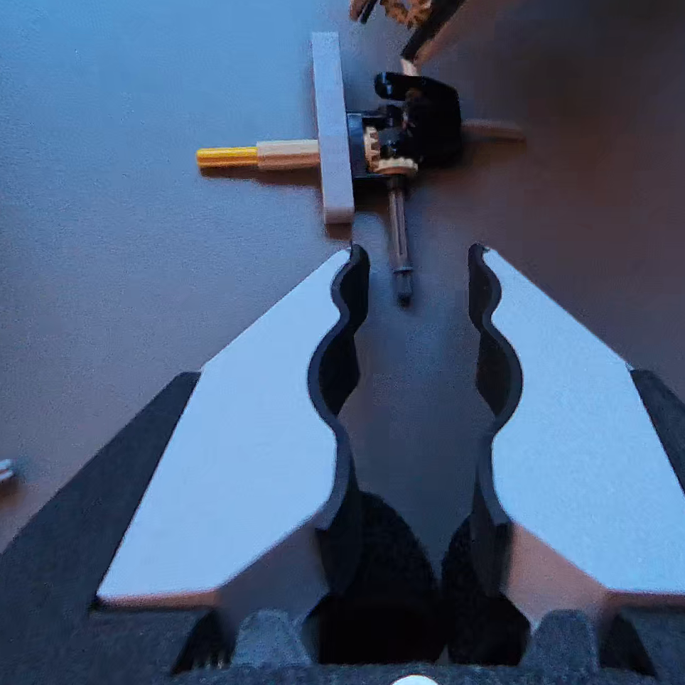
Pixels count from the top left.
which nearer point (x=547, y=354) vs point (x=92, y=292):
point (x=547, y=354)
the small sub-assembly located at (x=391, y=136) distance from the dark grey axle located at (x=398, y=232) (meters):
0.027
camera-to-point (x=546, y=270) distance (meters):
0.162
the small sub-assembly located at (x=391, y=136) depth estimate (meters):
0.155
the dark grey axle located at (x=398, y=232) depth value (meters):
0.152
